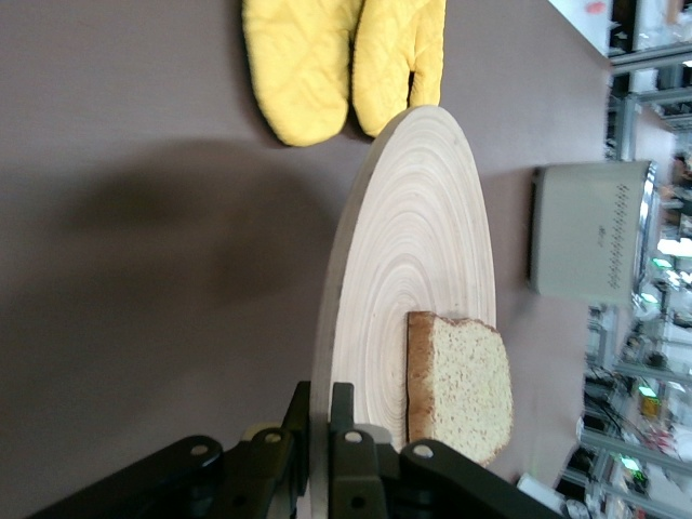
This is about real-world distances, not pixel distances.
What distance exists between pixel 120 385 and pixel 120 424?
2.3 centimetres

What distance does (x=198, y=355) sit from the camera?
273mm

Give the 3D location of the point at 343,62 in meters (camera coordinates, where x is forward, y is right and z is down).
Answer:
(0.329, -0.005, -0.159)

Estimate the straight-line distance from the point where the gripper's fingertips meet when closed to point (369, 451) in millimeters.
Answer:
56

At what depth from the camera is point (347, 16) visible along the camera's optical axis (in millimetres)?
328

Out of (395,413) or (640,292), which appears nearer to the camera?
(395,413)

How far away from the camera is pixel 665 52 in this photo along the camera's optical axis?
1.151 meters

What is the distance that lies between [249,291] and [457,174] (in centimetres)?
17.0

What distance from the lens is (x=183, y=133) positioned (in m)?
0.251

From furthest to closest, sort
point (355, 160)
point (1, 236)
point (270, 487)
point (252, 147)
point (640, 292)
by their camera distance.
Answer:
point (640, 292)
point (355, 160)
point (252, 147)
point (1, 236)
point (270, 487)

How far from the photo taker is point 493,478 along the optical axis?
0.326ft

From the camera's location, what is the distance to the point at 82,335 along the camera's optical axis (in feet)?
0.718

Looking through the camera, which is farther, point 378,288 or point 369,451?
point 378,288

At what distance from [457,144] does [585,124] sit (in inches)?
39.24

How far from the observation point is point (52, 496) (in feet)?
0.708

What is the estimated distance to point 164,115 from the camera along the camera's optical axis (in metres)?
0.242

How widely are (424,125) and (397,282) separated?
9.3 cm

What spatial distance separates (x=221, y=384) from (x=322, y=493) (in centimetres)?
17.6

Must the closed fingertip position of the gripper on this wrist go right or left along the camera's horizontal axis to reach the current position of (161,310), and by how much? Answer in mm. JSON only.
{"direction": "left", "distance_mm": 103}

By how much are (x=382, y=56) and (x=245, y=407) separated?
0.291 meters

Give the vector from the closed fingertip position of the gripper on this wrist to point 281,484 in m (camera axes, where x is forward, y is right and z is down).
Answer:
(-0.065, -0.006, -0.009)

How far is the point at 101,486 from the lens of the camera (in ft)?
0.317

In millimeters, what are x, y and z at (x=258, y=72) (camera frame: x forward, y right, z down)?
(271, -59, -124)

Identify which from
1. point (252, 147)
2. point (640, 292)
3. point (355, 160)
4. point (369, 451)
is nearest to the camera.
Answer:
point (369, 451)

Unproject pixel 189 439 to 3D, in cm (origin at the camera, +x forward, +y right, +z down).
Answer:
(11.4, -4.4, 4.8)

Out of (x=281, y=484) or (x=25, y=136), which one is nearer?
(x=281, y=484)

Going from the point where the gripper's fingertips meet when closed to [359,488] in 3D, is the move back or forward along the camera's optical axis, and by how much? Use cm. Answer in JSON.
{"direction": "back", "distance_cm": 7.5}
